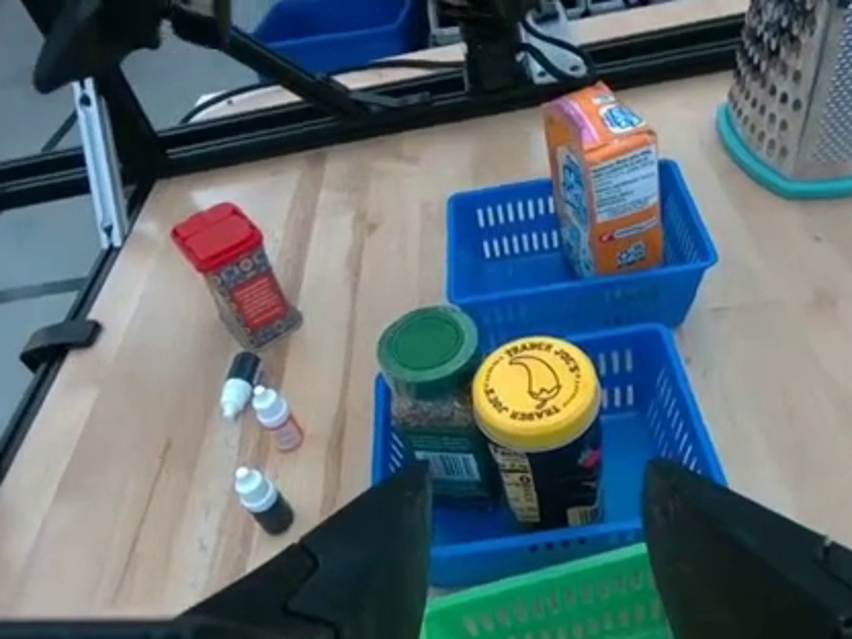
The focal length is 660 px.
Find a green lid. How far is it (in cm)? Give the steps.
Location: (429, 357)
Edge pixels: (381, 368), (478, 336)
Apparent span = √((478 − 381)² + (368 − 336)²) = 102 px
True span ≈ 4.3 cm
Distance = focal length × true span ÷ apparent span = 660 × 4.3 ÷ 102 = 27.8 cm
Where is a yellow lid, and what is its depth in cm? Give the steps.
Location: (537, 379)
Edge pixels: (474, 394), (599, 394)
Apparent span = 599 − 474 = 125 px
True span ≈ 4.8 cm
Distance = focal length × true span ÷ apparent span = 660 × 4.8 ÷ 125 = 25.3 cm
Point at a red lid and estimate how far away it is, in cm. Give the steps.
Location: (214, 236)
Edge pixels: (183, 252), (249, 219)
Apparent span = √((249 − 183)² + (252 − 219)²) = 74 px
True span ≈ 4.6 cm
Distance = focal length × true span ÷ apparent span = 660 × 4.6 ÷ 74 = 41.0 cm
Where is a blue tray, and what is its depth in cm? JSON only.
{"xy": [488, 549], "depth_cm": 27.1}
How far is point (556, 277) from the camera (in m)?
0.459
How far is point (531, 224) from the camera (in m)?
0.460
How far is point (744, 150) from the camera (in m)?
0.505
